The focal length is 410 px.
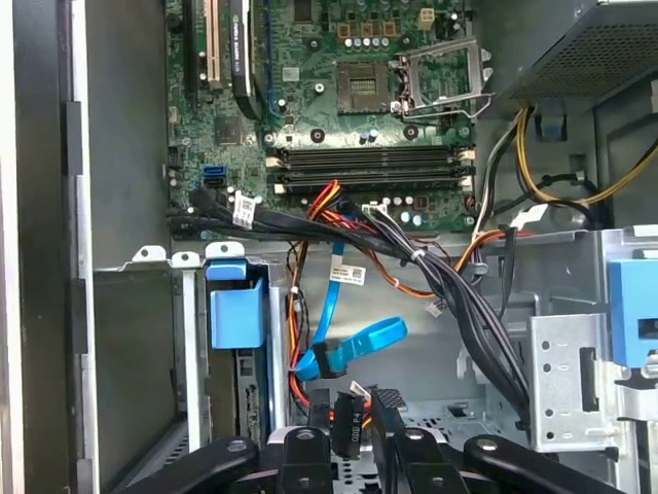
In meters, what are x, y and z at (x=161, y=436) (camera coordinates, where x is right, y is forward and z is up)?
(-0.117, 0.288, -0.132)

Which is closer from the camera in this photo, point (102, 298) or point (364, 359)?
point (102, 298)

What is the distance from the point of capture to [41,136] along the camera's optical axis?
0.547ft

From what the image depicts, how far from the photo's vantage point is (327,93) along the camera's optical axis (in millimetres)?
327

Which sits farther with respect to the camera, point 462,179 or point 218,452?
point 462,179

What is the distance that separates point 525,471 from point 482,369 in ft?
0.40

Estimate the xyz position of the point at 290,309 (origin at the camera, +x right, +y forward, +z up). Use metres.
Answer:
(-0.023, 0.261, -0.037)

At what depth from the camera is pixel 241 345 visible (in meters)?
0.18

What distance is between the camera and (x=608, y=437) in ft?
0.59

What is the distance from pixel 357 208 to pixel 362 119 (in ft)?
0.30

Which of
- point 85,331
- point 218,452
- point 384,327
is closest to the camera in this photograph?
point 218,452

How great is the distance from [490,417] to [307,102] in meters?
0.29

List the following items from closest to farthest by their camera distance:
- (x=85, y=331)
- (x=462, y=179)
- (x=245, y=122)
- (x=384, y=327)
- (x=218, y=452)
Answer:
(x=218, y=452) < (x=85, y=331) < (x=384, y=327) < (x=462, y=179) < (x=245, y=122)

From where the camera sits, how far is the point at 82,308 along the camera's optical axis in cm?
17.1

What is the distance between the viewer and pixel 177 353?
332 mm

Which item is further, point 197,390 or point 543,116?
point 543,116

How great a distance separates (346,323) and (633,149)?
25.4 centimetres

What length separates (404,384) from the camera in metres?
0.34

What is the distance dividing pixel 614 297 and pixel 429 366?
0.18 metres

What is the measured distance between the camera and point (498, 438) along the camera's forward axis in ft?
0.36

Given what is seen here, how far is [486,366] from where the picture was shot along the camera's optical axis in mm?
214

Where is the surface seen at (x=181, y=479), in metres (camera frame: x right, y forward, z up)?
(-0.033, 0.093, -0.052)

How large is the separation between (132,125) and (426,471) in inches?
10.01
